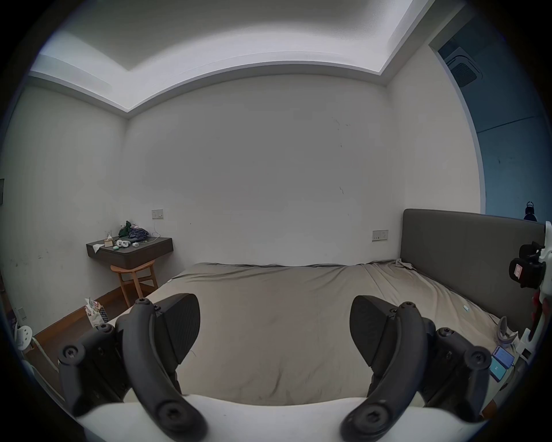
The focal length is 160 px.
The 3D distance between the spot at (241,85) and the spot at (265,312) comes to 1.9 m.
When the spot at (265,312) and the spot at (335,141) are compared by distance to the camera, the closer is the spot at (265,312).
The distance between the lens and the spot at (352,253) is 1.3 m.
